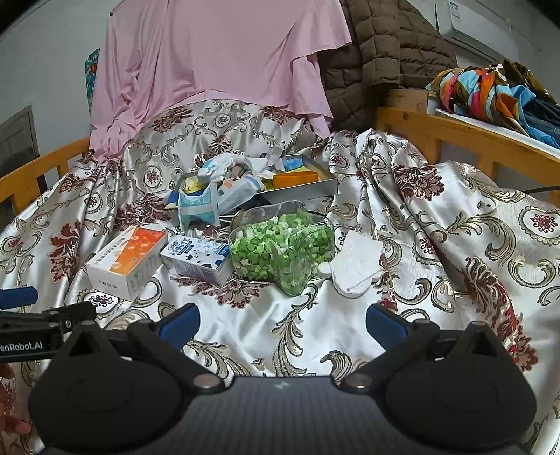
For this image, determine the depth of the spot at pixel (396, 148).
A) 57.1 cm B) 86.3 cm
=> A
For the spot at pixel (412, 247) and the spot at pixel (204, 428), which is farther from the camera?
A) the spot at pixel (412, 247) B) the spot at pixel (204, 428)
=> A
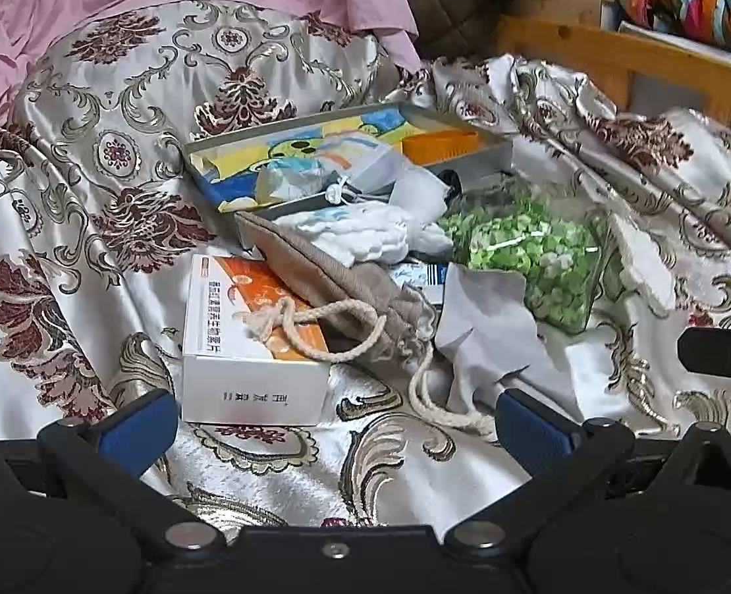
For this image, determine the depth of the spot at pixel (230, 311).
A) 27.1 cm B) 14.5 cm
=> A
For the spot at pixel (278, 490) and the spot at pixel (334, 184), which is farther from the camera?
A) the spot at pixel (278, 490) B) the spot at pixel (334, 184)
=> B
